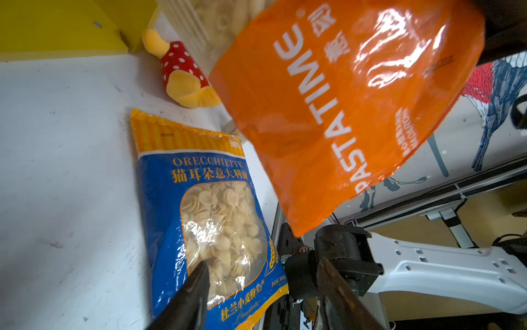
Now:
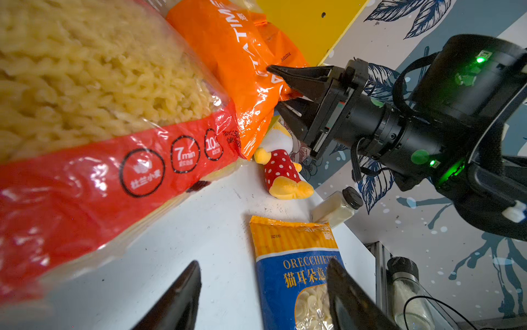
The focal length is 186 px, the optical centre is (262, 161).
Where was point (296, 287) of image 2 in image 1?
[186, 183]
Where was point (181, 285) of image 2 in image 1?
on the gripper
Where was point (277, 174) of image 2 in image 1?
[176, 67]
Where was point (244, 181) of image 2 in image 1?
[130, 75]
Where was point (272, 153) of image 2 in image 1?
[172, 43]
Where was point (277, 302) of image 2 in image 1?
[159, 196]
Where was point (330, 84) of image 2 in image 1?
out of view
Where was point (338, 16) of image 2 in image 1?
out of view
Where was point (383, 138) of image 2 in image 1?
out of view
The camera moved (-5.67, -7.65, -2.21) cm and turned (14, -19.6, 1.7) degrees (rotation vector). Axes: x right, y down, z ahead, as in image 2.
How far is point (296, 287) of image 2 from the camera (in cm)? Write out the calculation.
Same point in image 1: (186, 183)
Lens distortion: small, but non-square pixels can throw off triangulation
Depth ≈ 24.9 cm
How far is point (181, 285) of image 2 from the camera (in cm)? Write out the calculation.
Same point in image 1: it moves with the camera, so can't triangulate
Depth ≈ 7.6 cm
